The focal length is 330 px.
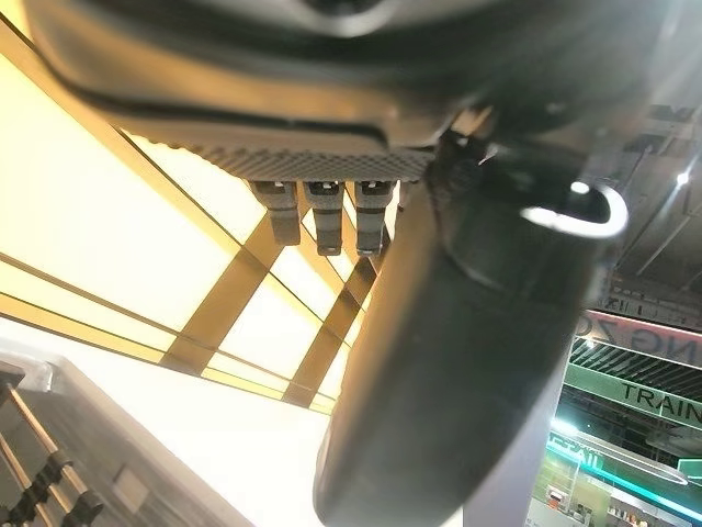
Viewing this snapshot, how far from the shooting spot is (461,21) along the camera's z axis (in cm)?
4.2

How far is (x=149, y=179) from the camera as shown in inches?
23.51

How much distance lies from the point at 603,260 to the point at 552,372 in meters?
0.021

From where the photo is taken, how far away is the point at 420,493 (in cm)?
6.8

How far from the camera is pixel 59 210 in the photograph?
501 millimetres

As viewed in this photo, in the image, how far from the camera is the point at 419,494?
2.69 inches

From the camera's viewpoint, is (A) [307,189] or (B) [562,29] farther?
(A) [307,189]

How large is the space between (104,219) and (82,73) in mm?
650

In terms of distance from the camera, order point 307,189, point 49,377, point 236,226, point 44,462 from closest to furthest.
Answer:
point 307,189 → point 44,462 → point 49,377 → point 236,226

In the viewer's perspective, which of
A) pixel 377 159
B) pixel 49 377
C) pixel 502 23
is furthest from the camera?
pixel 49 377

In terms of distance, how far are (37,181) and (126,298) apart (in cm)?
24.4

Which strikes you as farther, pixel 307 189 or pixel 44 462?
pixel 44 462

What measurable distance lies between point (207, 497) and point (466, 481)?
13.32 inches

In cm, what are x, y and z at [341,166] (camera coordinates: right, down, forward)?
(-0.5, -2.3, 7.1)

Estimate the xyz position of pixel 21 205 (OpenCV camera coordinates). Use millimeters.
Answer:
(-480, -97, 461)

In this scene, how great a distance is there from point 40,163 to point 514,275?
649 mm

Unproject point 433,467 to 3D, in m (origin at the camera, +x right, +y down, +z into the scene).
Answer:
(0.013, 0.037, 0.066)

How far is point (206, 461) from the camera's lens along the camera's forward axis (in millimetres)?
360

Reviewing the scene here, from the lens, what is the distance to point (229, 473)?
1.179 feet

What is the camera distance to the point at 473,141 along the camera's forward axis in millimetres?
56

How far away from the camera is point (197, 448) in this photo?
38.0 cm

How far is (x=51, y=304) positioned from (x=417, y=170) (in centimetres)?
68.5
